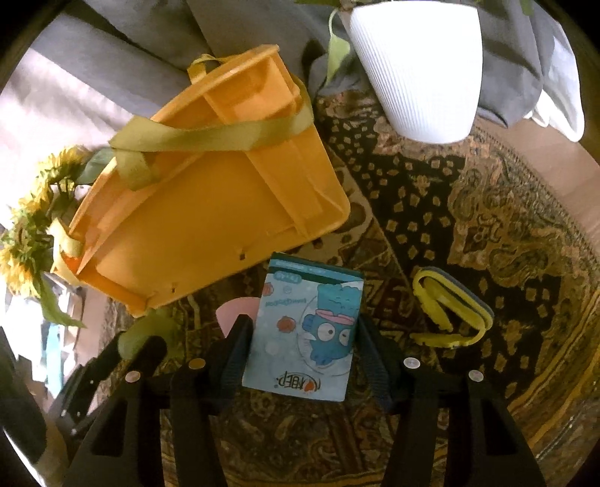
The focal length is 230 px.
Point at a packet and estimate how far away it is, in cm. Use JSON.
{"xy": [304, 333], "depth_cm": 10.5}
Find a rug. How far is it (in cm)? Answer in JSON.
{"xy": [469, 210], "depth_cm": 14.8}
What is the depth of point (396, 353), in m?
0.081
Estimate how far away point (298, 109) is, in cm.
10.5
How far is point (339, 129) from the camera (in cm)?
25.8
